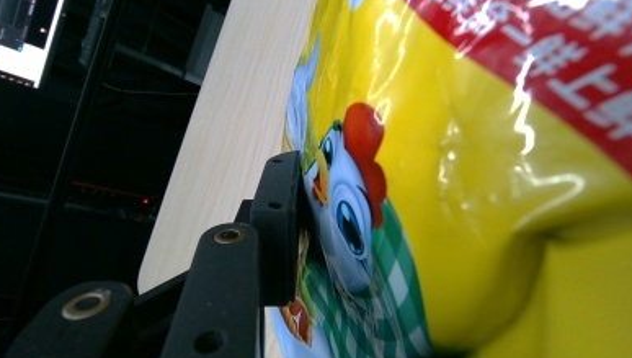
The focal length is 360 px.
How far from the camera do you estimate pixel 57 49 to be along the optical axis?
1.467m

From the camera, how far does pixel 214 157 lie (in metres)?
0.420

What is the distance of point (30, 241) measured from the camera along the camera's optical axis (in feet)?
4.503

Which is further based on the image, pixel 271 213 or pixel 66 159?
pixel 66 159

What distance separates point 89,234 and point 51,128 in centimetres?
52.0

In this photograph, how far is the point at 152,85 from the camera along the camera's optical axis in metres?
1.833

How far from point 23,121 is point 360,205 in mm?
1883

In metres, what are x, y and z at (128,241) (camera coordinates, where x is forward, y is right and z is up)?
(1.460, -0.769, -0.255)

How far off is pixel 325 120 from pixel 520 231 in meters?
0.046

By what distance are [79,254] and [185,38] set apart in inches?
45.30

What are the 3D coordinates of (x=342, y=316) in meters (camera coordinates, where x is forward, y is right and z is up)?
(0.081, 0.006, -0.032)

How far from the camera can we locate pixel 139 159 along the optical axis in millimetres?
1811

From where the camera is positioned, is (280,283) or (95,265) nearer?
(280,283)

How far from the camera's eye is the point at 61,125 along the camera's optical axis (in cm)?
154.2

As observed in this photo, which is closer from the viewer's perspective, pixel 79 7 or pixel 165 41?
pixel 79 7

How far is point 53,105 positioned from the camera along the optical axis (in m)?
1.498

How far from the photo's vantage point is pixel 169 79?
6.046ft

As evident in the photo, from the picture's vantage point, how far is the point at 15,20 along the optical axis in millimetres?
1332

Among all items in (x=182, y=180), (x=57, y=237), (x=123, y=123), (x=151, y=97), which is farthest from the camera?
(x=151, y=97)

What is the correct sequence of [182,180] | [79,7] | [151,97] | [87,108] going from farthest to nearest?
1. [151,97]
2. [79,7]
3. [87,108]
4. [182,180]

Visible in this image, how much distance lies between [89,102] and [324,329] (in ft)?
3.952

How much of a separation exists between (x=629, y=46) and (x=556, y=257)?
0.025m

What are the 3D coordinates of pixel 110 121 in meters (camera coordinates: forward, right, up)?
(1.700, -0.977, 0.271)
